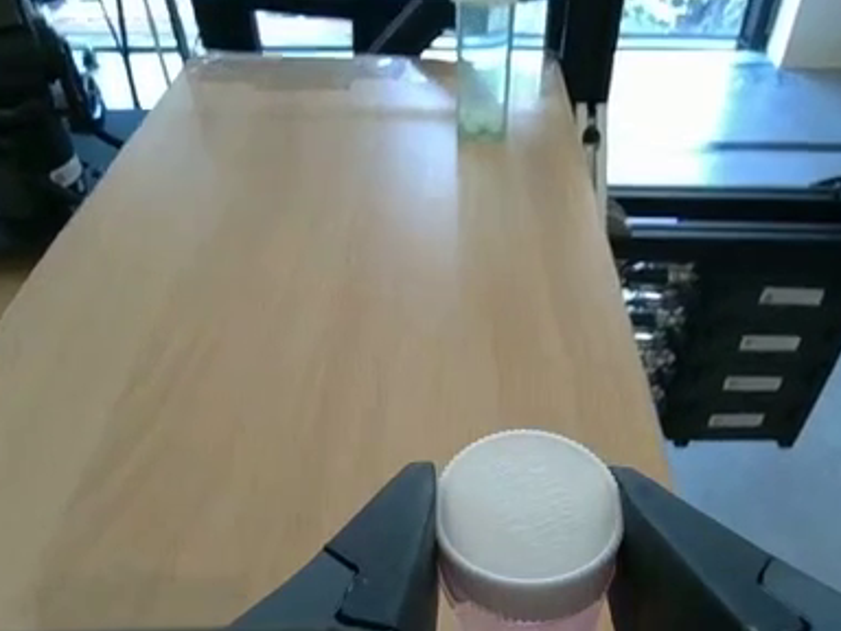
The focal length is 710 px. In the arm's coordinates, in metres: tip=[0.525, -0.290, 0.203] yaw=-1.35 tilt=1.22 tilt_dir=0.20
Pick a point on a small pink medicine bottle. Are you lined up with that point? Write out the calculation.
Small pink medicine bottle: pixel (520, 572)
Going straight down, the gripper lands at: (529, 511)
Gap right in the picture ≈ -0.003 m
Gap up in the picture ≈ -0.018 m
Picture right, in the arm's axes = (cos(yaw), sin(yaw)) = (cos(-1.35), sin(-1.35)) = (0.219, -0.976)
Picture up, in the arm's axes = (-sin(yaw), cos(yaw)) = (0.976, 0.219)
Move = gap right × picture right + gap up × picture up = -0.003 × (0.219, -0.976) + (-0.018) × (0.976, 0.219) = (-0.018, -0.001) m
Target = tip + move = (0.525, -0.290) + (-0.018, -0.001) = (0.507, -0.291) m
Length of the move = √((-0.018)² + (-0.001)²) = 0.018 m
Lined up (within 0.02 m)? 0.018 < 0.02, so yes
